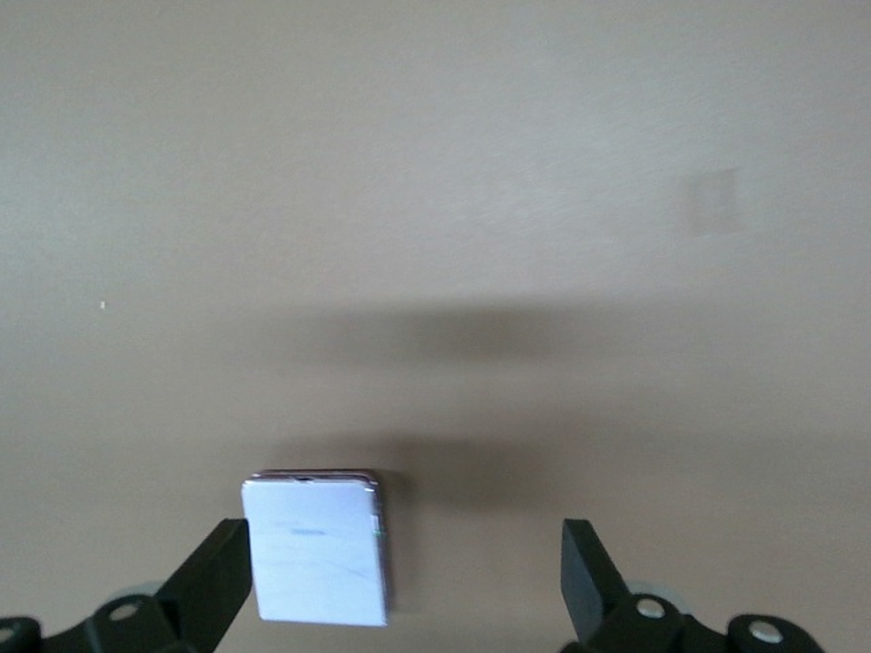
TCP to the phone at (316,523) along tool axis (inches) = 4.5
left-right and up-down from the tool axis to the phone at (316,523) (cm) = left by 5.6; down by 5.0
